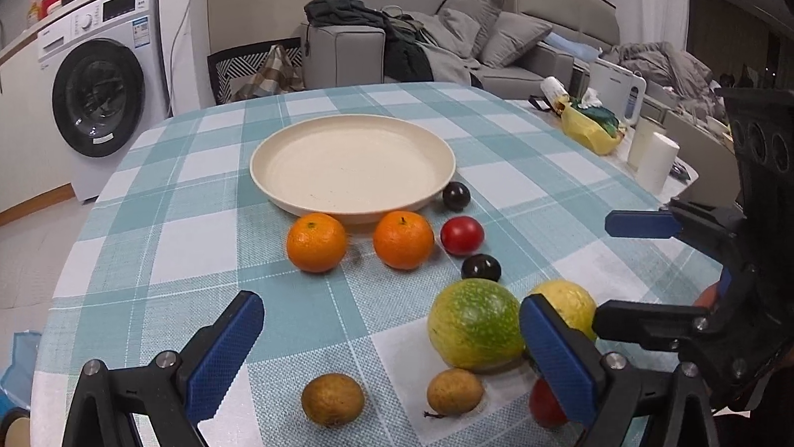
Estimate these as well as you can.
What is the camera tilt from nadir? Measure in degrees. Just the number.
50
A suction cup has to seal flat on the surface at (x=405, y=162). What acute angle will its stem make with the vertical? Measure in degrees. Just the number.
2
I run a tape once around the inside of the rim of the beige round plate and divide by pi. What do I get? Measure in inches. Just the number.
7.5
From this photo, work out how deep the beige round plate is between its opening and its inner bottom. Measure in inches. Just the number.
0.9
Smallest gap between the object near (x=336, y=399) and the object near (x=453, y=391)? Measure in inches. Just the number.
1.2
